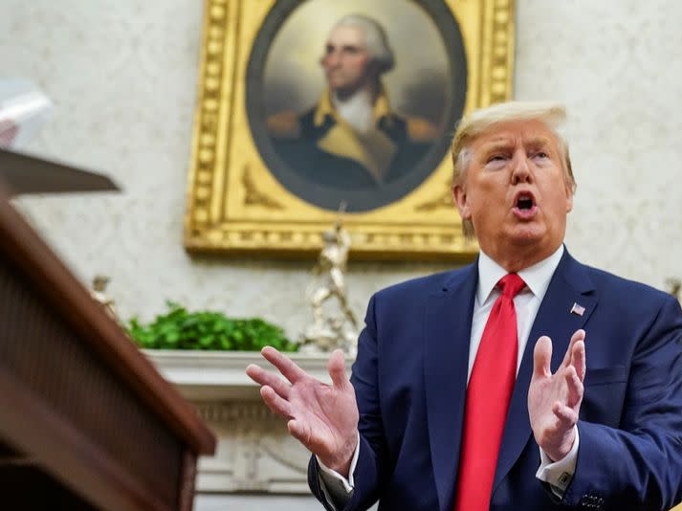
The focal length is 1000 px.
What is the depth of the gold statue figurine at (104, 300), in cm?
471.9
